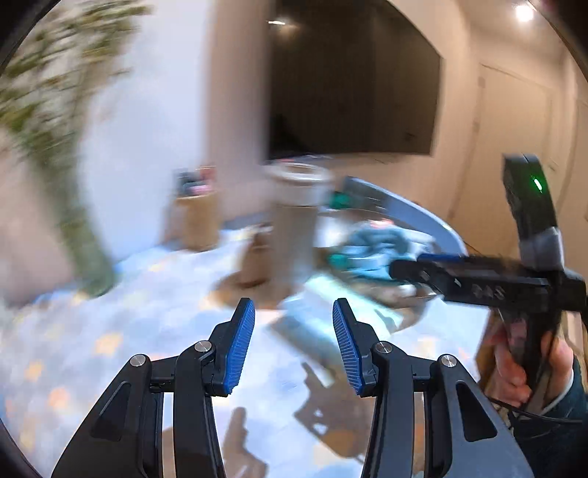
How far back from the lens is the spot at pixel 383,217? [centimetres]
I'd estimate 48.6 centimetres.
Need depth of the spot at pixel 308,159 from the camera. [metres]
Approximately 0.470 metres.
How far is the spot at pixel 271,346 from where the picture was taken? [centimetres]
Estimated at 27.7 centimetres.
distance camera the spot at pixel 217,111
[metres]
Somewhere near 0.381 metres.
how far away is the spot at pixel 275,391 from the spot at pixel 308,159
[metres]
Looks like 0.439 metres.
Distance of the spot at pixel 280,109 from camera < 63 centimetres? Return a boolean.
True
